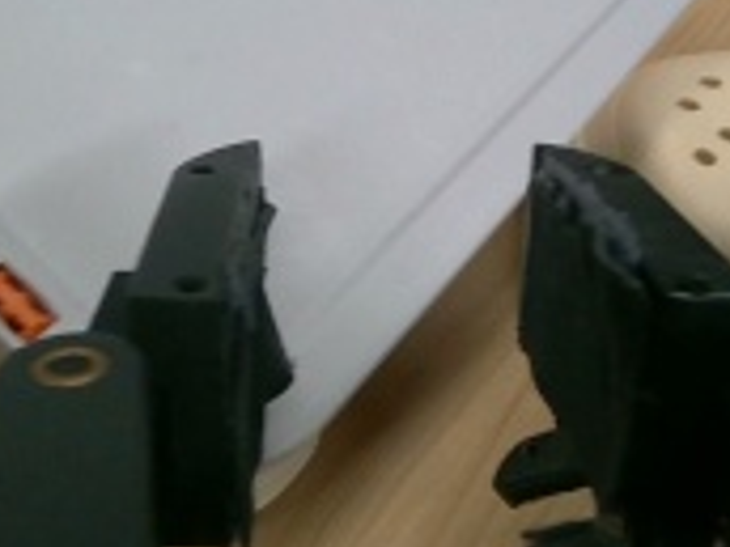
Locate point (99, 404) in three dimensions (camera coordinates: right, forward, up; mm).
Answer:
(-19, 67, -10)

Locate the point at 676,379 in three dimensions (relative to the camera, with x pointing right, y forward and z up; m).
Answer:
(0.027, 0.082, -0.009)

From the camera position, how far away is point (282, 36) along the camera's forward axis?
13.9cm

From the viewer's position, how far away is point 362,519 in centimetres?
28.9

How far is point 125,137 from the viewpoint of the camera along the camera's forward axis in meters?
0.122

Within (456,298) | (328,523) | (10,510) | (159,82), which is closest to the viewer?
(10,510)

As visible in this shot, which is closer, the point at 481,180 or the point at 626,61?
the point at 481,180

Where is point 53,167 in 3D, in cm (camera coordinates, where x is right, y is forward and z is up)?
(-4.0, 11.6, 1.4)

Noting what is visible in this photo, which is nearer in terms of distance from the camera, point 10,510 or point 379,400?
point 10,510

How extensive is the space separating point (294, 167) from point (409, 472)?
7.48 inches

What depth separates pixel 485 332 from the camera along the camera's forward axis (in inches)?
13.16

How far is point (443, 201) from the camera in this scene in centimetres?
13.4

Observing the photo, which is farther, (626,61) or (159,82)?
(626,61)

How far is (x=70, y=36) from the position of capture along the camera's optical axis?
125 mm

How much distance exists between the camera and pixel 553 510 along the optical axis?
315 millimetres

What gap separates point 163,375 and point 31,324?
0.119ft

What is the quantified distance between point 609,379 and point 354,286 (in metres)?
0.043

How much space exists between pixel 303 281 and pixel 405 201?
0.071ft

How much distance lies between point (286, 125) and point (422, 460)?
0.193m

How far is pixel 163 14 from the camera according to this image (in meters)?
0.132

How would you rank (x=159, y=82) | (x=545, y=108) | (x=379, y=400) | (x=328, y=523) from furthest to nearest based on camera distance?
(x=379, y=400)
(x=328, y=523)
(x=545, y=108)
(x=159, y=82)

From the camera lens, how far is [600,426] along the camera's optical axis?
0.296 ft
